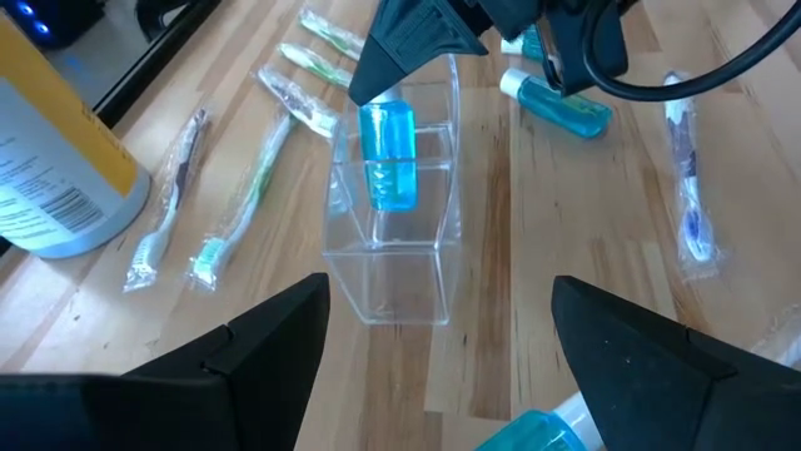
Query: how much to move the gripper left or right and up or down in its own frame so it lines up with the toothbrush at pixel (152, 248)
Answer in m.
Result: Aligning the claw with the toothbrush at pixel (152, 248) in the gripper's own frame takes 0.20 m to the left and 0.06 m down.
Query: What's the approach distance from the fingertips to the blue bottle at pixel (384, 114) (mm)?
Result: Still 152 mm.
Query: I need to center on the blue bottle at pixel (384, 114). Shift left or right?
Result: It's left for the blue bottle at pixel (384, 114).
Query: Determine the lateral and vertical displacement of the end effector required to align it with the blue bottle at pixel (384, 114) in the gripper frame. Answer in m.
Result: It's 0.02 m to the left and 0.04 m up.
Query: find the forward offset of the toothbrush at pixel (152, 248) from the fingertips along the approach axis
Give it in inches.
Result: About 7 in along the axis.
